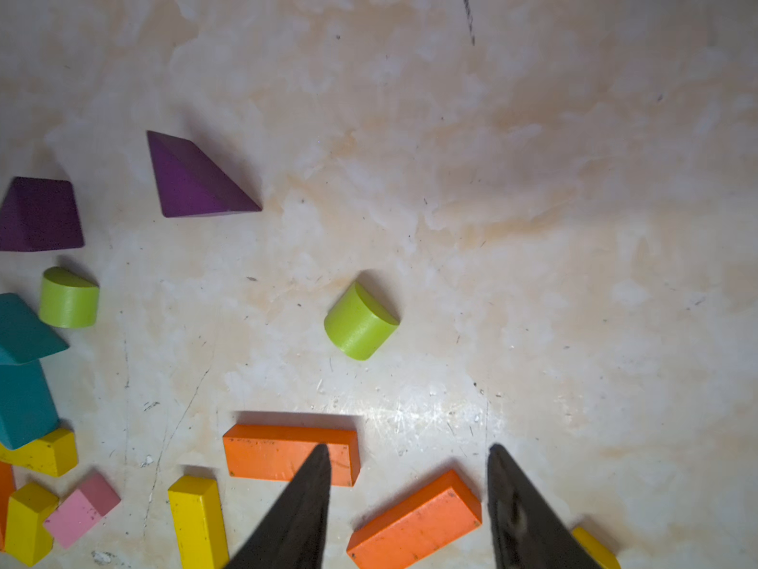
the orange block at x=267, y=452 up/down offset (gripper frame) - down 0.095 m
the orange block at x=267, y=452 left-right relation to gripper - left
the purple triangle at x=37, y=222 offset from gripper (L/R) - left 0.228 m
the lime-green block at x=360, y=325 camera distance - 0.178 m
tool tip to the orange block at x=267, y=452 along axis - 0.077 m
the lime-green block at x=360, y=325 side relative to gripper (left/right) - left
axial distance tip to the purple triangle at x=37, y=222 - 0.131 m
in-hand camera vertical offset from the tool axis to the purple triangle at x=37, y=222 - up 0.030 m
